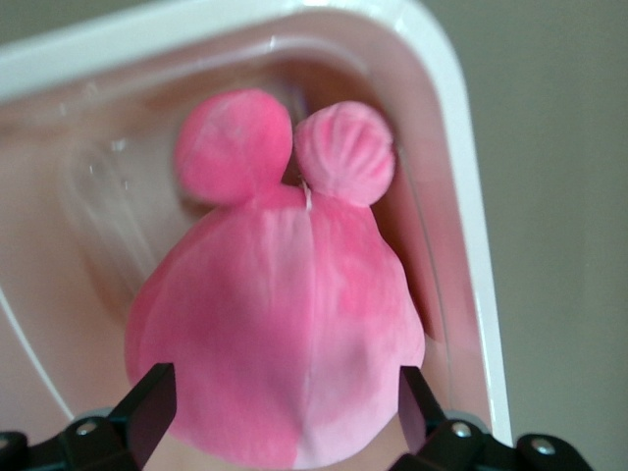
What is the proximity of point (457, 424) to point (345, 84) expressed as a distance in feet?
0.571

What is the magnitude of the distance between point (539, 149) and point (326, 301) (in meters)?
0.260

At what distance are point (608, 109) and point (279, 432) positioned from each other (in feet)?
1.207

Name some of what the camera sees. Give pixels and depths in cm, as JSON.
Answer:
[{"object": "plush", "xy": [275, 333], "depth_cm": 17.6}]

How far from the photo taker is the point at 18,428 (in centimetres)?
22.3

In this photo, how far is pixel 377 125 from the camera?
19.0 cm

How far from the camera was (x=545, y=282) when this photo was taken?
37.5 centimetres

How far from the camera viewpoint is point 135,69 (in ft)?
0.488

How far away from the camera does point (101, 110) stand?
22.9 cm

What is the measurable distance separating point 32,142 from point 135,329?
0.453ft

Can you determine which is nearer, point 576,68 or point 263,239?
point 263,239

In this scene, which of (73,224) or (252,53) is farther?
(73,224)

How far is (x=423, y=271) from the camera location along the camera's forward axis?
22.8cm

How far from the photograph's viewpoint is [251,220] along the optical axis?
0.182 metres

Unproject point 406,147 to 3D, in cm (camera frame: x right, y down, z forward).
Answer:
(4.5, -4.5, 18.9)

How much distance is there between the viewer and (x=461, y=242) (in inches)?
7.03

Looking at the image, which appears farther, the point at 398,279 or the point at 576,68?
the point at 576,68

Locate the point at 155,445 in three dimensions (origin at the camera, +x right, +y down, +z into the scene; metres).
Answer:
(-0.056, 0.073, 0.131)
